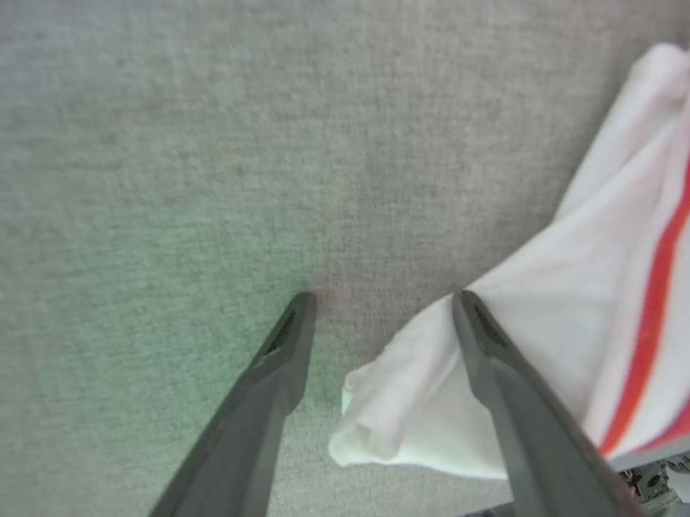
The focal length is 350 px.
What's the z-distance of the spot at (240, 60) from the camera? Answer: Somewhere near 0.074 m.
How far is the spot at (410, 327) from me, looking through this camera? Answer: Its depth is about 0.096 m.
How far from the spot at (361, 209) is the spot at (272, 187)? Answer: The distance is about 0.021 m.
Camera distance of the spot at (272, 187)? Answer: I'd say 0.083 m.
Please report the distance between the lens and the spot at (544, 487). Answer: I'd say 0.055 m.
